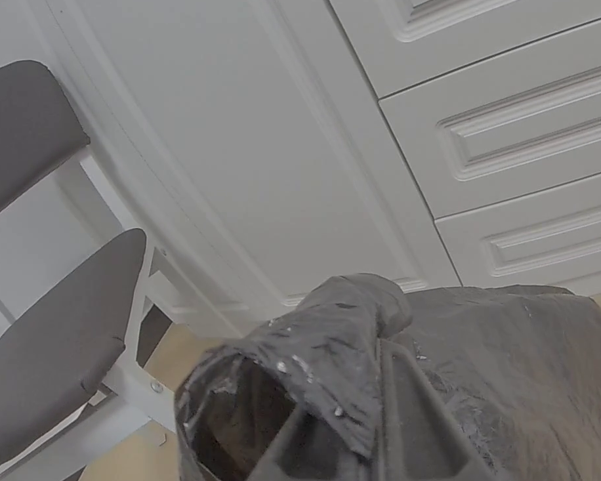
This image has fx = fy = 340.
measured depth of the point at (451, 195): 40 cm
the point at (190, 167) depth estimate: 52 cm
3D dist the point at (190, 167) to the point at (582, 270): 62 cm
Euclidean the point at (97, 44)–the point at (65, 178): 38 cm
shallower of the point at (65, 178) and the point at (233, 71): the point at (233, 71)
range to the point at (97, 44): 42 cm
